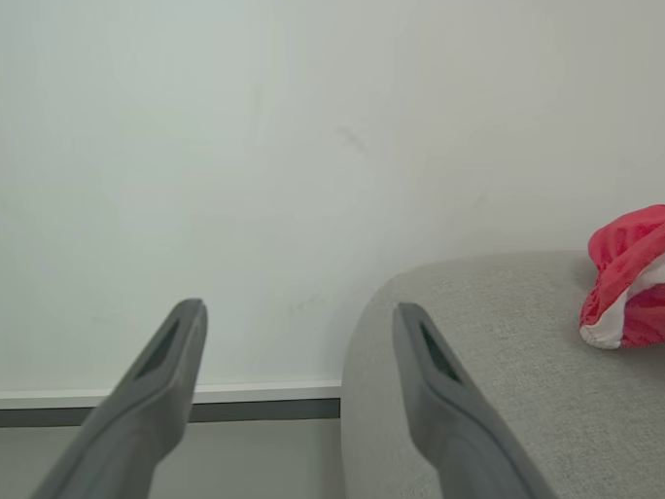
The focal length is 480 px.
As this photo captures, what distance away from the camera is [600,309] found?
300mm

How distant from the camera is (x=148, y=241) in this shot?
59.8cm

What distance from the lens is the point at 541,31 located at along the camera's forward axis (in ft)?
1.734

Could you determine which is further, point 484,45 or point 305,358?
point 305,358

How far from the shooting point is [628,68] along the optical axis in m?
0.550

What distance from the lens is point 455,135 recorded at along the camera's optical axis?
570 millimetres

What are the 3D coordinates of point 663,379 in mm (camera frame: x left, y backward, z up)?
(-200, -286, -79)

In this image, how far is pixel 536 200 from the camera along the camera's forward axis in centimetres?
61.0

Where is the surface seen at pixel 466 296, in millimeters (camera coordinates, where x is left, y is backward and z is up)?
(-113, -409, -40)

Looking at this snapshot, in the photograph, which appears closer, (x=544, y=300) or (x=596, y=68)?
(x=544, y=300)

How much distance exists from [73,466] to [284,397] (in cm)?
67.2

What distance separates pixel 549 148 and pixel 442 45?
0.180 m

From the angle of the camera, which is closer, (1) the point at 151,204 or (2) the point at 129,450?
(2) the point at 129,450

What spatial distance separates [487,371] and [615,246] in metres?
0.147

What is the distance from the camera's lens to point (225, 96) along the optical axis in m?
0.534

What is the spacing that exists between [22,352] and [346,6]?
2.087 feet

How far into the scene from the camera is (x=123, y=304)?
634mm
